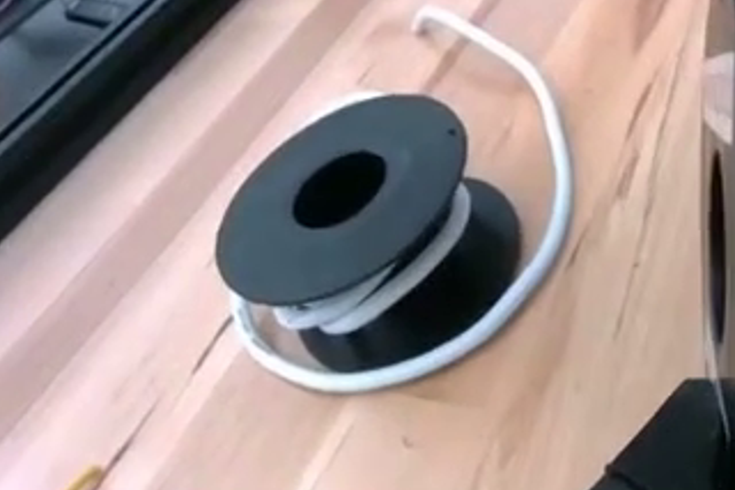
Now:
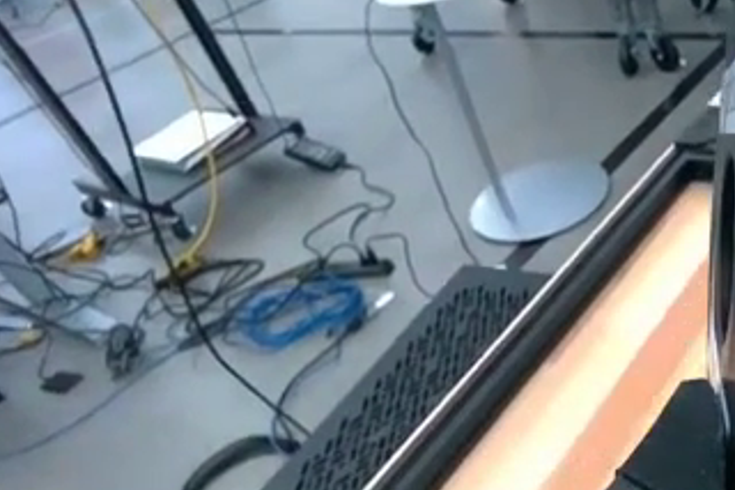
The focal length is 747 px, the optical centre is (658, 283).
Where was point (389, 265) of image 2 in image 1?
hidden
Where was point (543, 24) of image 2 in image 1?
out of view
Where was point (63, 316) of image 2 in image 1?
out of view
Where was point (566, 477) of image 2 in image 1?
[163, 198]
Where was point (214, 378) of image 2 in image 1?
hidden
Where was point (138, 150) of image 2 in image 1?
out of view
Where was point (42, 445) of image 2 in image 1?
out of view
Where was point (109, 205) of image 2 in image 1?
out of view
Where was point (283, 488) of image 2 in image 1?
out of view
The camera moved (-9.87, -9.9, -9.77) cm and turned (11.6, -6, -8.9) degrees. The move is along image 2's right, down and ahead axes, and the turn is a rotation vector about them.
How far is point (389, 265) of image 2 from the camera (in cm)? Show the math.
In image 1: hidden, so can't triangulate
Depth by eye ≈ 189.6 cm
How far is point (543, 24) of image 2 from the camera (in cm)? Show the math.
In image 1: out of view, so can't triangulate
Depth by eye ≈ 310.2 cm
